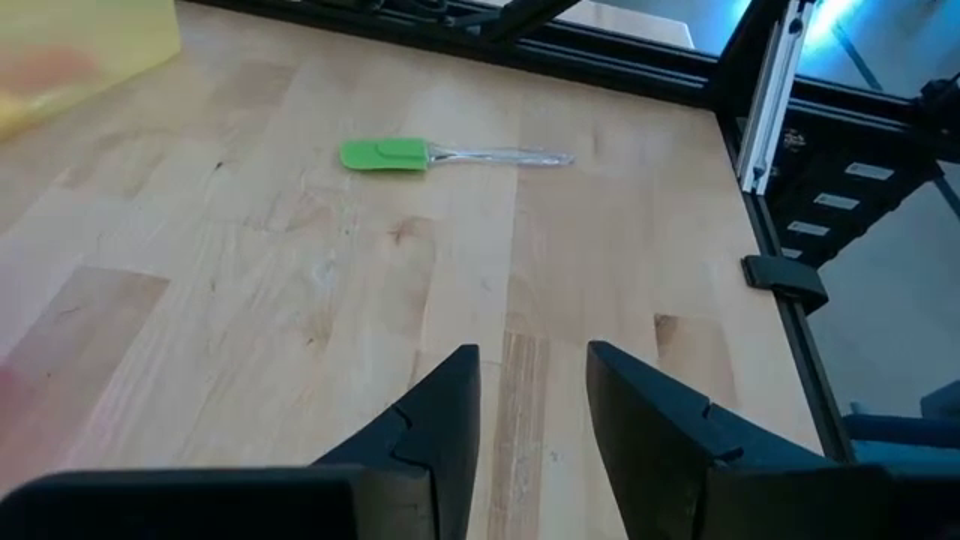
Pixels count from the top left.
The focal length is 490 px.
<question>Would the gripper still be short of the green spatula at (371, 155) after advancing 0.12 m in the direction it points? (Y/N)</question>
<answer>Y</answer>
<question>What two moves in the plane at right angles to the fingers would put the TCP in line with the green spatula at (371, 155), in m? Reply in plain English.</question>
<answer>0.091 m to the left and 0.018 m up should do it.</answer>
